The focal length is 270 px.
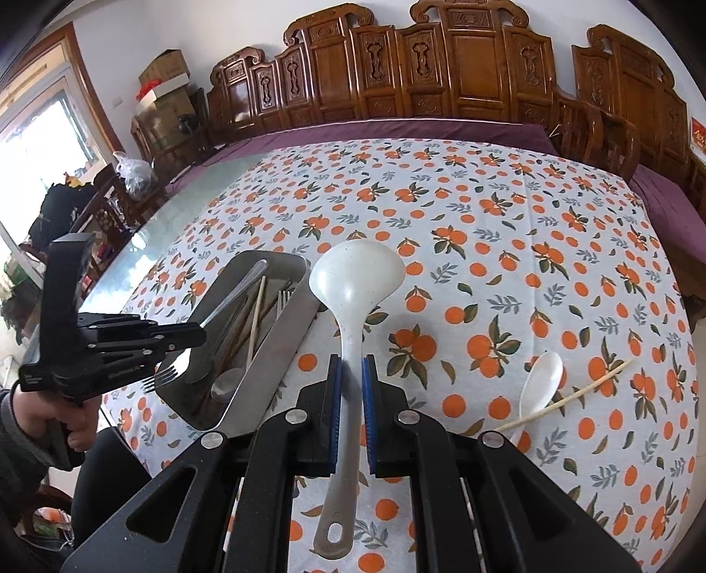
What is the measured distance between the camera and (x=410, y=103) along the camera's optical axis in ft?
3.261

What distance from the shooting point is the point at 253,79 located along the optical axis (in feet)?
3.915

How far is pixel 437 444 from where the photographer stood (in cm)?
6.7

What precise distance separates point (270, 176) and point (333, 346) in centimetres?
51.8

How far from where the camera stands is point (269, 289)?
0.347 meters

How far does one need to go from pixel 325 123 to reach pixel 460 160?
1.072 m

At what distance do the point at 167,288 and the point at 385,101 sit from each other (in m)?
1.209

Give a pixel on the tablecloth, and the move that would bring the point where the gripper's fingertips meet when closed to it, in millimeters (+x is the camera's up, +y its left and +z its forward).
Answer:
(485, 198), offset (194, -211, 244)

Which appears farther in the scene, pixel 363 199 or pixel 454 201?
pixel 363 199

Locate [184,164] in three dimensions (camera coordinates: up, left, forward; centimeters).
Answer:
(92.0, 115.4, 145.0)

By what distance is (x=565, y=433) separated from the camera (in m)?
0.161

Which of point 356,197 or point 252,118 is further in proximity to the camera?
point 252,118

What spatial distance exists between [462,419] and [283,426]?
18.4 centimetres

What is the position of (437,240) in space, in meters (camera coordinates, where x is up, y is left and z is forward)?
(0.074, -0.112, 0.336)

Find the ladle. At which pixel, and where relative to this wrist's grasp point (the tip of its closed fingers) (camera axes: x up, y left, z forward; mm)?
(356, 282), offset (44, -2, 17)

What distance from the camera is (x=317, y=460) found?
0.215 feet

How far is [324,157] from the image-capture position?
59.8 cm

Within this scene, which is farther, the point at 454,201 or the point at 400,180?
the point at 400,180

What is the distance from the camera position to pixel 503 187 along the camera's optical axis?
1.259 ft
